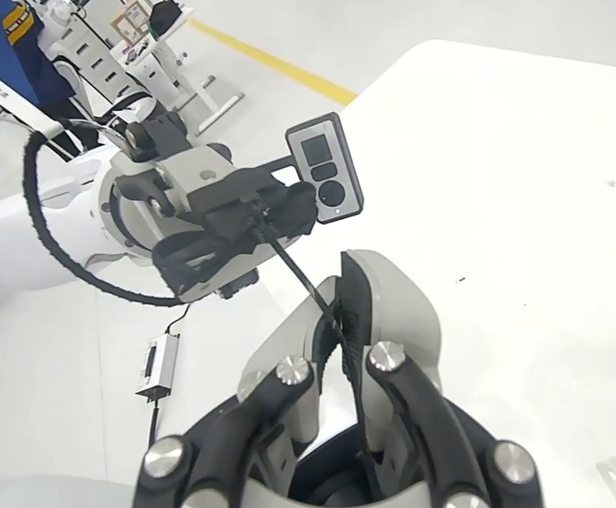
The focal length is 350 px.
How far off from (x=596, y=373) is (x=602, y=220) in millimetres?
179

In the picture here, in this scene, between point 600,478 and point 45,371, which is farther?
point 45,371

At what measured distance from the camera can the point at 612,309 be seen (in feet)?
1.061

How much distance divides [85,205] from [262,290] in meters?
1.296

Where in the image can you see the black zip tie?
(298, 269)

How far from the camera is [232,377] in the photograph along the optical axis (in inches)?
54.80

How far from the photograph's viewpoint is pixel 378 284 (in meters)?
0.102

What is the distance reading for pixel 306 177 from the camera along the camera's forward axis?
9.38 inches

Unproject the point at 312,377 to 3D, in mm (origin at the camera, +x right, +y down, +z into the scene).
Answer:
(2, 31, 85)

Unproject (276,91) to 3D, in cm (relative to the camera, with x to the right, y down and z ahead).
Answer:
(-21.2, -118.1, 264.8)

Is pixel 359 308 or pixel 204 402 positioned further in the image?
pixel 204 402

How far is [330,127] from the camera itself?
225 millimetres

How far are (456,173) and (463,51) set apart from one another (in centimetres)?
31.3

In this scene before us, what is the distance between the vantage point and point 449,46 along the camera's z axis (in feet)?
2.278

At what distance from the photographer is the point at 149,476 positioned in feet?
0.223

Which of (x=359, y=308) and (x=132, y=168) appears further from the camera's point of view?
(x=132, y=168)

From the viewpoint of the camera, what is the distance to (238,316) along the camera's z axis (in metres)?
1.548

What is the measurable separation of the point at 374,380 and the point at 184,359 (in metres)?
1.670
